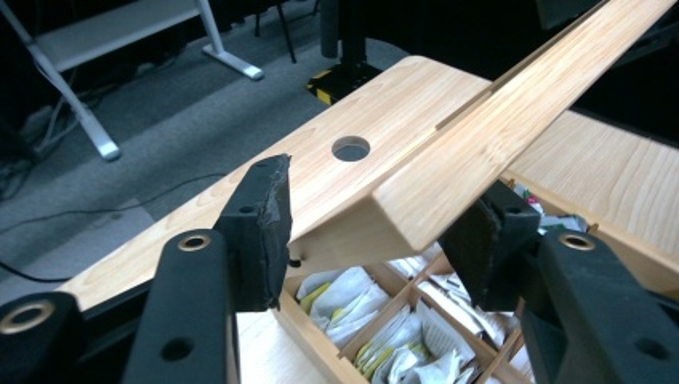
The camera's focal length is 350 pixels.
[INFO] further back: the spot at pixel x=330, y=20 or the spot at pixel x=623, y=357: the spot at pixel x=330, y=20
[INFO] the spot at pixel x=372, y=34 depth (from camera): 1.4 m
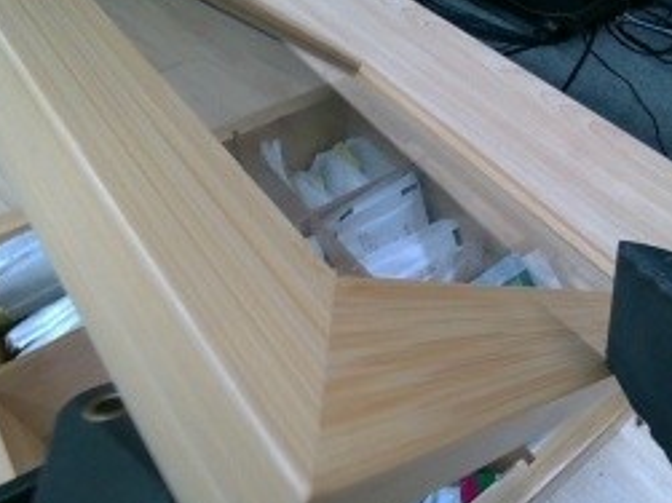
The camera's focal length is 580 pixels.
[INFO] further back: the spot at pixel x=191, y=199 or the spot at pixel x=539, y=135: the spot at pixel x=539, y=135
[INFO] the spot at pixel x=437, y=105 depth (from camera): 0.4 m
